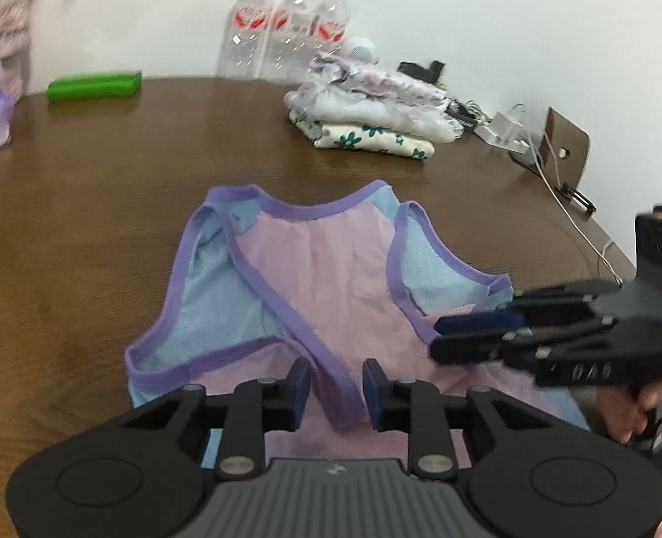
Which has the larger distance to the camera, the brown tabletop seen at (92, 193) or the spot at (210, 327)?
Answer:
The brown tabletop seen at (92, 193).
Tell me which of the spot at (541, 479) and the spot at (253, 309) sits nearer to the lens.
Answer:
The spot at (541, 479).
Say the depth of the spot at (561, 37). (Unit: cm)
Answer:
69.2 cm.
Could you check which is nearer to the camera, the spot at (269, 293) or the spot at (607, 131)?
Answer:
The spot at (269, 293).
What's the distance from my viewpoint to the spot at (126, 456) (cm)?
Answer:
5.4 cm.
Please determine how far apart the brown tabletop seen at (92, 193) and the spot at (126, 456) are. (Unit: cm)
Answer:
27.2 cm.
